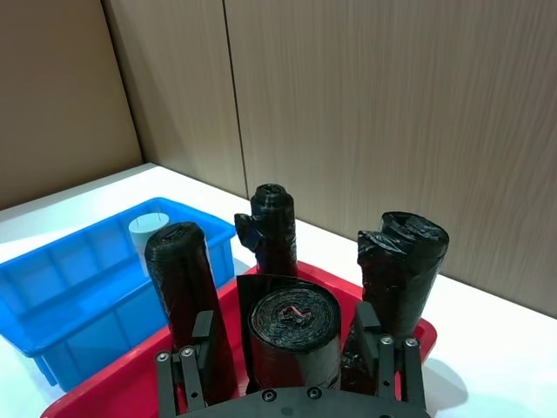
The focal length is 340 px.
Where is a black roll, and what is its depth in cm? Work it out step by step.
Location: (267, 232)
Edges: (237, 231), (294, 229)
Size in pixels = sqrt((294 - 237)**2 + (231 - 229)**2) = 57 px
Physical size ~ 5.2 cm
Distance from the camera = focal length * physical size / size in pixels = 340 * 5.2 / 57 = 31.0 cm
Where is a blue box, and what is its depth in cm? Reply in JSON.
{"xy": [80, 304], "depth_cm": 42.3}
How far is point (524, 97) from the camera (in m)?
0.305
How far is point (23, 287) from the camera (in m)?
0.401
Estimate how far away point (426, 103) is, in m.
0.366
